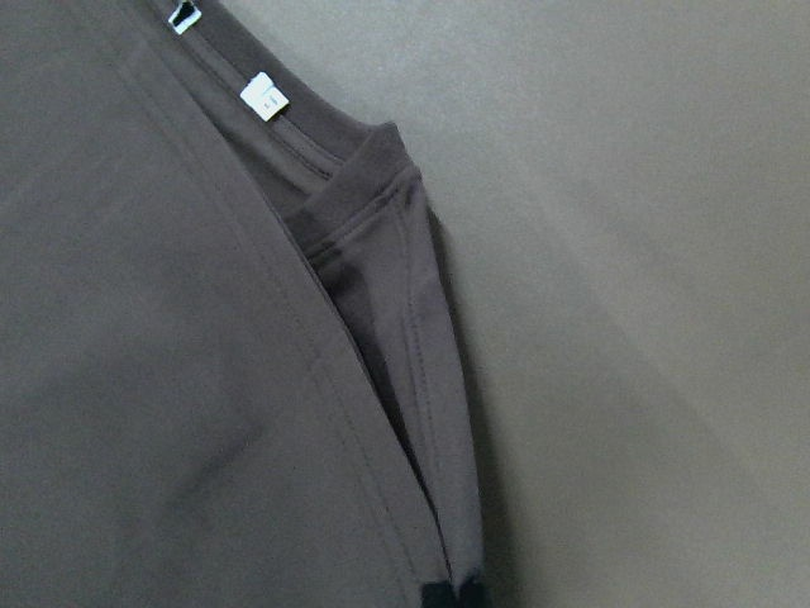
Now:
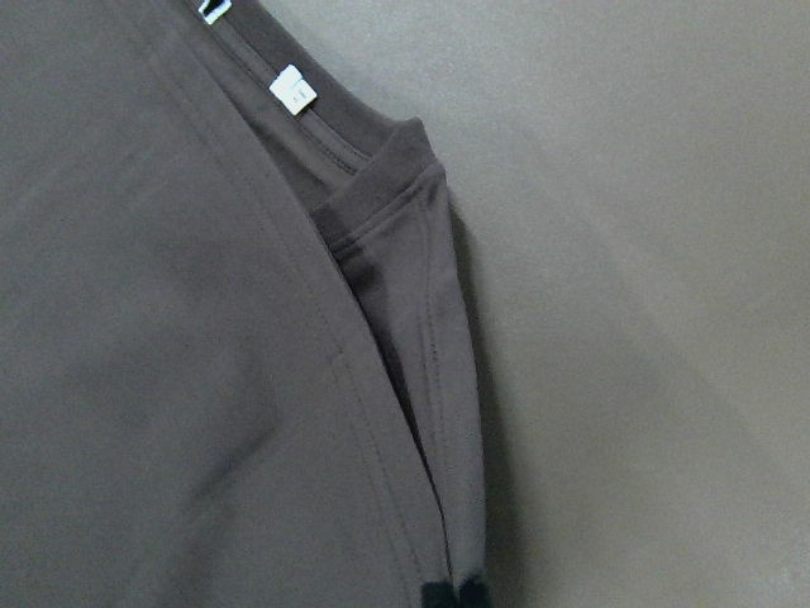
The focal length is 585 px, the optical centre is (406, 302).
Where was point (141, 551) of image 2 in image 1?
[142, 591]
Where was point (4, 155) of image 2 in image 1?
[5, 181]
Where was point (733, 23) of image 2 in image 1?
[749, 51]
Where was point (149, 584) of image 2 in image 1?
out of view
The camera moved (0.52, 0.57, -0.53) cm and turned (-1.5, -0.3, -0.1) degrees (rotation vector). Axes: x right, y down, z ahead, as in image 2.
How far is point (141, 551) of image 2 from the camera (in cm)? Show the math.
In image 1: (142, 591)
Lens distortion: small
With the camera's turn undone = (142, 591) rotated by (1.5, 0.3, 0.1) degrees = (148, 571)
Parallax in y = 571 − 551 = 20 px
Pixels from centre = 571 − 302 = 269 px
Depth = (focal length × move down − pixels from centre × move ahead) / parallax = (585 × 0.57 − 269 × (-0.53)) / 20 = (333.45 − (-142.57)) / 20 = 476.02 / 20 = 23.8 cm
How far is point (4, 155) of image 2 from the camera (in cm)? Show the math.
In image 1: (5, 181)
Lens distortion: small
With the camera's turn undone = (5, 181) rotated by (1.5, 0.3, 0.1) degrees = (7, 165)
Parallax in y = 165 − 155 = 10 px
Pixels from centre = 165 − 302 = -137 px
Depth = (focal length × move down − pixels from centre × move ahead) / parallax = (585 × 0.57 − (-137) × (-0.53)) / 10 = (333.45 − 72.61) / 10 = 260.84 / 10 = 26.1 cm
